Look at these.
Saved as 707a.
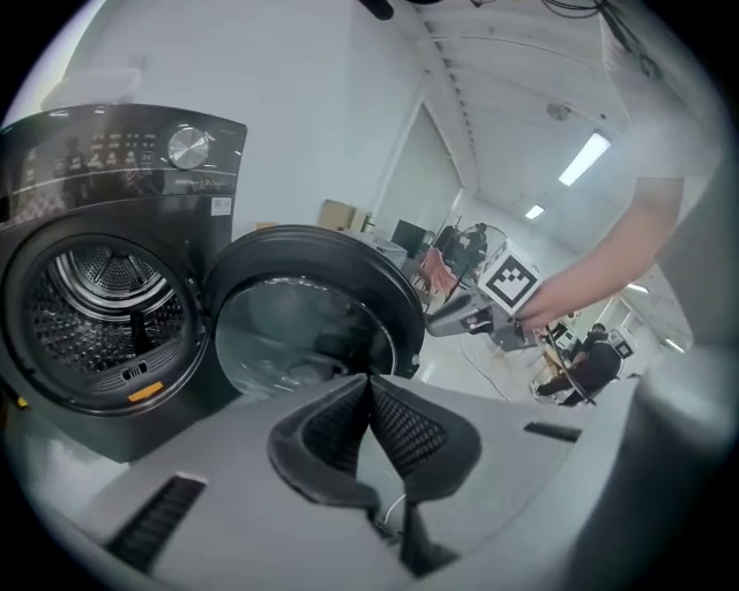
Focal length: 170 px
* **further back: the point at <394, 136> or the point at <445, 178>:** the point at <445, 178>
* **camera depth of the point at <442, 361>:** 6ft
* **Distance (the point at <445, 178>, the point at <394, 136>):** 8ft
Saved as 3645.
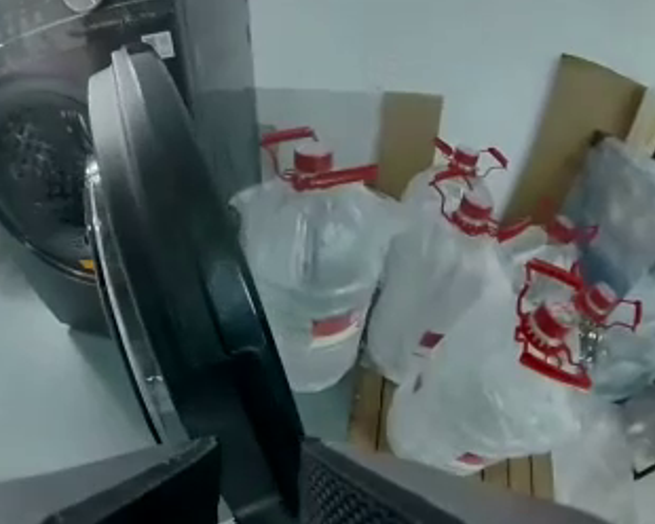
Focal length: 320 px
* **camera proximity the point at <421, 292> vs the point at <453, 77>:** the point at <421, 292>
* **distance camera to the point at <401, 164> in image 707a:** 6ft
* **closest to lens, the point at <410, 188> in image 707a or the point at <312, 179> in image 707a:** the point at <312, 179> in image 707a
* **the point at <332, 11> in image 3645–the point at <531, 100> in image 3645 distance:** 2ft
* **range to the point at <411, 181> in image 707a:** 8ft
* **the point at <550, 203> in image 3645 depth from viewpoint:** 4ft
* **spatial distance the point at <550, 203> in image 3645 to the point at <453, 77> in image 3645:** 2ft
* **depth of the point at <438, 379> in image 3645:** 2ft
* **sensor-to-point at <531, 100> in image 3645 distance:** 3ft
